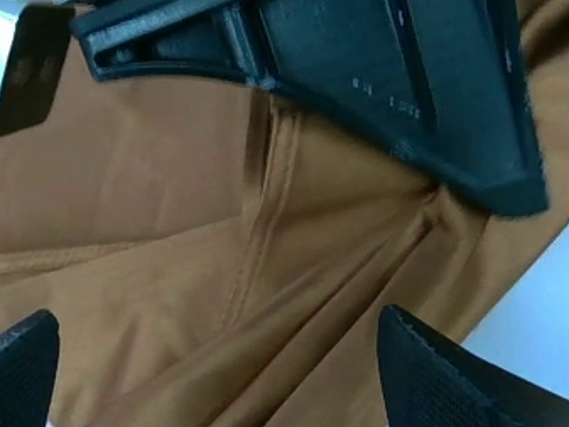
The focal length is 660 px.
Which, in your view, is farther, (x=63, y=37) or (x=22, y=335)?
(x=63, y=37)

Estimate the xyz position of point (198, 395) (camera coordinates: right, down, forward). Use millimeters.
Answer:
(-27, 57, 202)

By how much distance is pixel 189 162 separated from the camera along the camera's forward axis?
0.25 meters

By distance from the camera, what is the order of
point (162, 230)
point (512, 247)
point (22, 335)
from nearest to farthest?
point (22, 335) → point (512, 247) → point (162, 230)

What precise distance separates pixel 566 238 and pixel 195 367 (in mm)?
113

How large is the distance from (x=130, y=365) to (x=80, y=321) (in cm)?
3.0

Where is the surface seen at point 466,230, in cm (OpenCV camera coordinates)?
(5.0, 0.5, 18.7)

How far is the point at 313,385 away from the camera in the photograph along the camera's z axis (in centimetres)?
18.6

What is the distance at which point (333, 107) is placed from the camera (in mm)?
169

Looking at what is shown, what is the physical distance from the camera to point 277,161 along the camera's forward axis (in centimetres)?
19.9

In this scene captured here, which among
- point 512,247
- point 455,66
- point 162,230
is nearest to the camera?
point 455,66

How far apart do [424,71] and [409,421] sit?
0.273 ft

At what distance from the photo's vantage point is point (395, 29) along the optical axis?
0.530ft

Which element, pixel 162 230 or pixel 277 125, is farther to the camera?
pixel 162 230

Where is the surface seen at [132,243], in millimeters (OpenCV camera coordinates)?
(-59, 12, 254)

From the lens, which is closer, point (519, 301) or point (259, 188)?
point (519, 301)

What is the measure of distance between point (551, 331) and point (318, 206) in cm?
7.3

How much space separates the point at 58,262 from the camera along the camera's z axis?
26.2 centimetres

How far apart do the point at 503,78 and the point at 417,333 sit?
0.07m

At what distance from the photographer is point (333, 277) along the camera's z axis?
20.3cm

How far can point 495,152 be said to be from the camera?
170 millimetres

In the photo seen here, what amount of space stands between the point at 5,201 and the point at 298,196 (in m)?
0.16

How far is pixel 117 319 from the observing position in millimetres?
248
